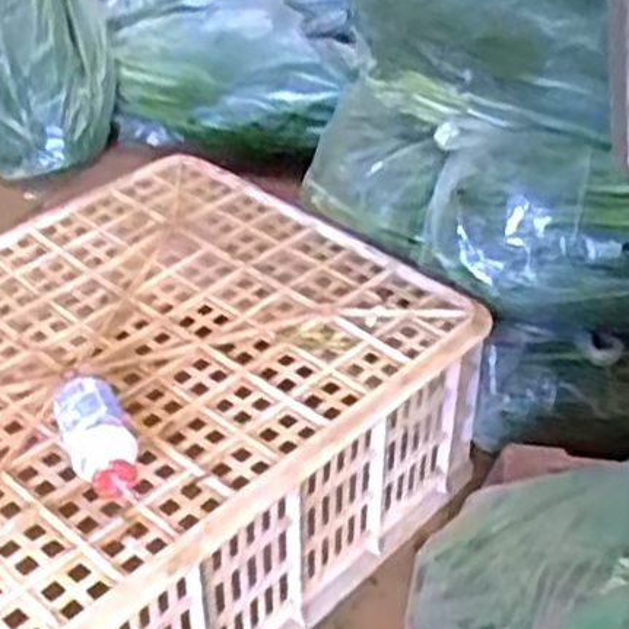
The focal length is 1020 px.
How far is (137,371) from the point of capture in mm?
786

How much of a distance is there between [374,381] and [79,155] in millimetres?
690

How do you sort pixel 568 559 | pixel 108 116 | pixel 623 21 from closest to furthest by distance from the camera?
pixel 568 559 → pixel 623 21 → pixel 108 116

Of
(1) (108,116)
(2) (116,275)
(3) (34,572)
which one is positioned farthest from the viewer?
(1) (108,116)

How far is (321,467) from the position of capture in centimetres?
72.4

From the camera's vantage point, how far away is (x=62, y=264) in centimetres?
88.3

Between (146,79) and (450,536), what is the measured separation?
1038mm

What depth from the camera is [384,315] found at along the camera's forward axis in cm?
83.6

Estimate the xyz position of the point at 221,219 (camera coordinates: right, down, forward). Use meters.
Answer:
(-0.087, -0.089, 0.951)

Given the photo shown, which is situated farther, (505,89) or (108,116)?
(108,116)

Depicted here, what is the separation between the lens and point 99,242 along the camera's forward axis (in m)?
0.922

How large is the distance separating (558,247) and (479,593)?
0.453 metres

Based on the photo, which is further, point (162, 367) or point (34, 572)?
point (162, 367)

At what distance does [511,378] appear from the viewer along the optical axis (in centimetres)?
86.3

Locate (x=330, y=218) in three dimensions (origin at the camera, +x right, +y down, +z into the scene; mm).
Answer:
(15, -90, 956)

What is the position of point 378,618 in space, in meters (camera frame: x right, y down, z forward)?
(0.051, 0.241, 0.804)

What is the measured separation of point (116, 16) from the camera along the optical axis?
56.36 inches

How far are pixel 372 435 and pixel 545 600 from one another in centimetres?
42.2

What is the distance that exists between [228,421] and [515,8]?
0.389 metres

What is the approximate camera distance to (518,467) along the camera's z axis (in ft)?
2.460

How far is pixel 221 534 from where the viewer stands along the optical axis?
66.9 centimetres

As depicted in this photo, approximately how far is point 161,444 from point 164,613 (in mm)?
118

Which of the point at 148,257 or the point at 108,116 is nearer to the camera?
the point at 148,257
